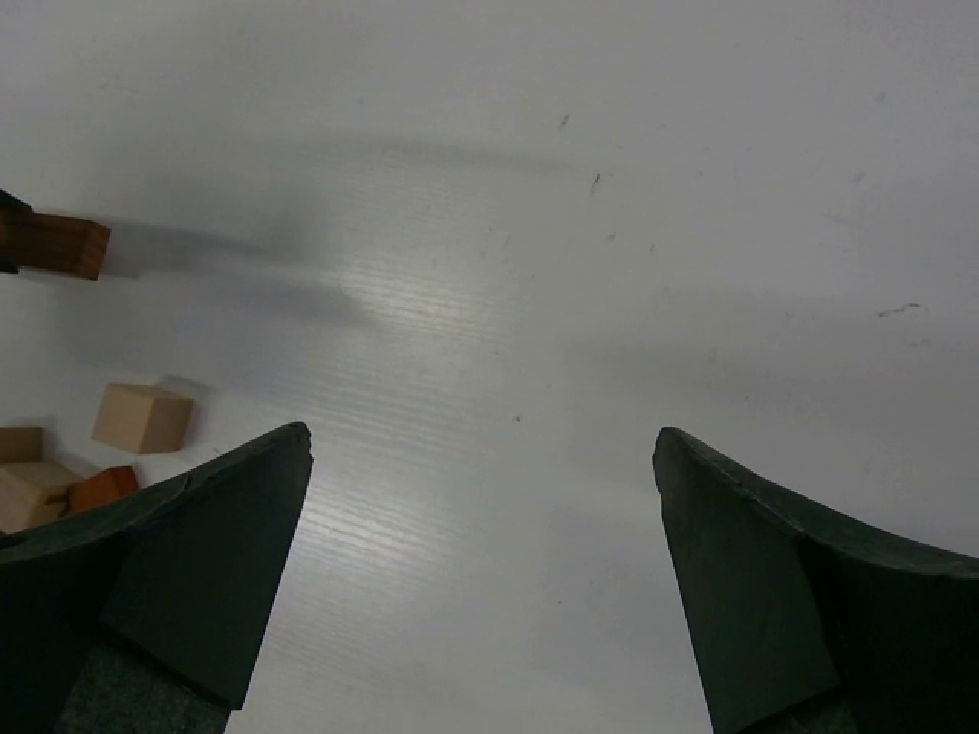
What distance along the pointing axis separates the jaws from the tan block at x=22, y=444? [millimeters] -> 91 mm ahead.
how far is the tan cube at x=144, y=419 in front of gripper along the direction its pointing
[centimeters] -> The tan cube at x=144, y=419: 8.5 cm.
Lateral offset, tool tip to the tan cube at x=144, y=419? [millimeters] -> Should be 172 mm left.
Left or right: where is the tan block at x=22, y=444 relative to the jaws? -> That's left.
